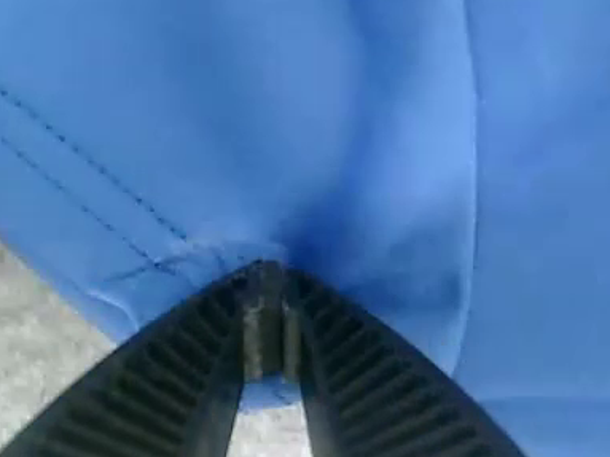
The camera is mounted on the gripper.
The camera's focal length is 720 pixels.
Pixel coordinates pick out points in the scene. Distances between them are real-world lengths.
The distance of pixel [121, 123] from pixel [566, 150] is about 78 millimetres.
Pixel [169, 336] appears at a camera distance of 110 millimetres.
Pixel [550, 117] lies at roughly 122 millimetres from the camera.
